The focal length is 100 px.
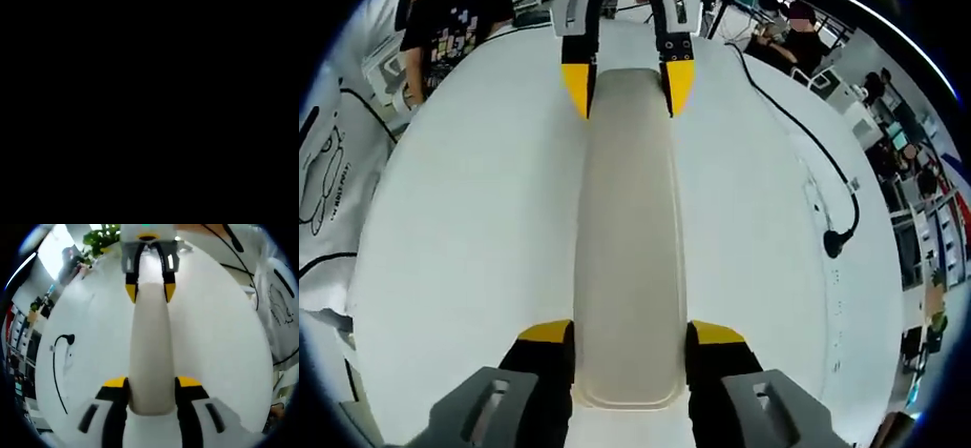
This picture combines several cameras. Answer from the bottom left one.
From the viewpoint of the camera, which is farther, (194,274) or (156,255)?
(156,255)

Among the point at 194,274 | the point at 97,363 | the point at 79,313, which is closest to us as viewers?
the point at 97,363

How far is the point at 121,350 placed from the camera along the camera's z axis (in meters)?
0.191

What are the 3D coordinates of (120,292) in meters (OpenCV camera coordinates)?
(-0.102, -0.138, 0.280)

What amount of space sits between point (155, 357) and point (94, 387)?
0.168m

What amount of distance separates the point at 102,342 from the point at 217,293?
0.328 m

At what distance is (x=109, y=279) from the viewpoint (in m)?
0.350

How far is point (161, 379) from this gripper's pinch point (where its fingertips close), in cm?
3.1

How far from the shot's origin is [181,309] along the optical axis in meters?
0.207

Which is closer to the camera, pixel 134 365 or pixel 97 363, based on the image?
pixel 134 365

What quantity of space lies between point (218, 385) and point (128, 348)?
18.6cm

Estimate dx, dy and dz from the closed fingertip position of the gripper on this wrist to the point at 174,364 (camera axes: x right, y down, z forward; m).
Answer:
(0.041, 0.000, 0.036)

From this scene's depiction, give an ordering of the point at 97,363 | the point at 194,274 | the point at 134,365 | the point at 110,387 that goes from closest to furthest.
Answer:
1. the point at 110,387
2. the point at 134,365
3. the point at 97,363
4. the point at 194,274

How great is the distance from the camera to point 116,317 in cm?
23.4

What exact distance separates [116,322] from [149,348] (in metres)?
0.148

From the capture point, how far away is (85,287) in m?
0.391

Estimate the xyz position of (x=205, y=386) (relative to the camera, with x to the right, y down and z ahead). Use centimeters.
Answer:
(9.0, 8.8, 13.2)

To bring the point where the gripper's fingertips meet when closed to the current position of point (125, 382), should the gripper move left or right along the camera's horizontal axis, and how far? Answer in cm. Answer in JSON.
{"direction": "left", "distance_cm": 2.7}

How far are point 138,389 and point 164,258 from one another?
19.2 centimetres

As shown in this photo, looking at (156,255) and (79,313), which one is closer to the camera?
(79,313)

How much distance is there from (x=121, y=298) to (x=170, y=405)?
0.278 meters

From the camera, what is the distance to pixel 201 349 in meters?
0.162

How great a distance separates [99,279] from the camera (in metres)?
0.382

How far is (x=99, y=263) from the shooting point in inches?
22.84

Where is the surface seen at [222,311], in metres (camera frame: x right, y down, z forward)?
(0.166, -0.056, 0.186)

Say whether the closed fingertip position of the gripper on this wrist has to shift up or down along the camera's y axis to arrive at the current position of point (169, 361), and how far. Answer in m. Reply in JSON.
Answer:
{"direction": "up", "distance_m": 0.020}

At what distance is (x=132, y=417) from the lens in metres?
0.128
